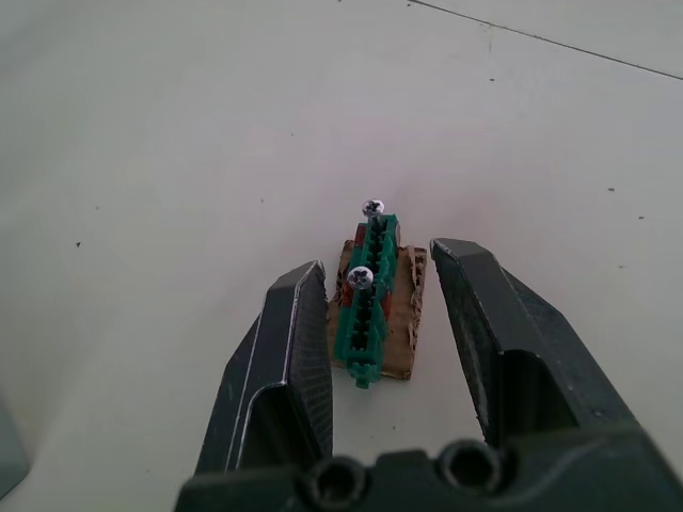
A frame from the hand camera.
Q: The point at <590, 382> and the point at <460, 292>: which is further from the camera? Return JSON.
A: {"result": "point at <460, 292>"}
Q: Compute the depth of the point at <423, 301> in camera coordinates. (Unit: m) Return JSON.
A: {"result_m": 0.116}
Q: Estimate the distance between the camera and the point at <560, 338>. (Unit: m) Return JSON.
A: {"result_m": 0.061}
Q: What's the camera depth reading for the point at <302, 454>? (Unit: m) Return JSON.
A: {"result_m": 0.067}
Q: Checking: how far is the point at <377, 417> from my camera right now? (Unit: m) Return JSON.
A: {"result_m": 0.098}
Q: Estimate how far from the lens the point at <402, 401> is. (Unit: m) Return JSON.
A: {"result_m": 0.100}
Q: Kindly provide the distance between the point at <377, 417> and the point at <560, 338>. (Unit: m) Return JSON.
A: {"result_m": 0.051}
